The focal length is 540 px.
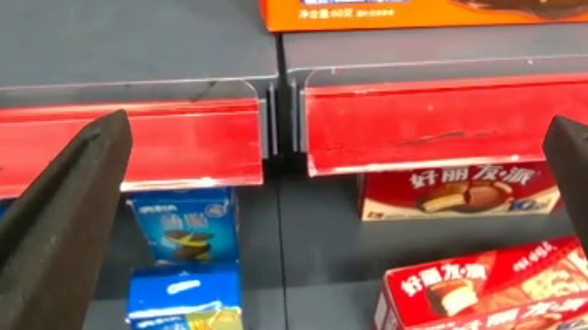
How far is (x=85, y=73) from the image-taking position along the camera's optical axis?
0.237 meters

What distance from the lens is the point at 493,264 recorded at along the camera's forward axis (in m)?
0.503

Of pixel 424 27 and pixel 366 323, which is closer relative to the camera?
pixel 424 27

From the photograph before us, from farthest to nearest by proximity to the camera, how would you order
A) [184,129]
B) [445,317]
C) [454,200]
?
[454,200], [445,317], [184,129]

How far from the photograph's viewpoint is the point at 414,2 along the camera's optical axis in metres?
0.237

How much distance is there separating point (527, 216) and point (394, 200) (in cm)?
17.4

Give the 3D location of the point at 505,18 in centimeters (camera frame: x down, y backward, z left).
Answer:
(-6.8, -24.6, -9.8)

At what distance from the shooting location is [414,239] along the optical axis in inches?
25.66

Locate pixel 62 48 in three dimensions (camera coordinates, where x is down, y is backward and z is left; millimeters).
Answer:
(-53, -247, 106)

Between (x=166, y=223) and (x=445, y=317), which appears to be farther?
(x=166, y=223)

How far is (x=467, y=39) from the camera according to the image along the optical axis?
9.62 inches

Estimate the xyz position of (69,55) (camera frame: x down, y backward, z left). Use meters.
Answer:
(-0.050, -0.244, 0.101)

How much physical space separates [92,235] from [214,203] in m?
0.427

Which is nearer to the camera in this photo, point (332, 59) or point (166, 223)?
point (332, 59)

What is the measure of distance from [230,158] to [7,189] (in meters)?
0.099

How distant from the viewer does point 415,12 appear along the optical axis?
24.1 centimetres

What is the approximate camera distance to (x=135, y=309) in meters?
0.469

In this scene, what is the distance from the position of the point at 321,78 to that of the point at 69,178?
152 mm

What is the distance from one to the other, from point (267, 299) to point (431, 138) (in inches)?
16.33

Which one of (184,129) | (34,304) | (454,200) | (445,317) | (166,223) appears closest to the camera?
(34,304)

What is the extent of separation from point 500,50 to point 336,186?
0.460 meters

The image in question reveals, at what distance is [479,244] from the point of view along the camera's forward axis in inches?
25.32

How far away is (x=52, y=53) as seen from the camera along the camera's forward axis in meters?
0.245
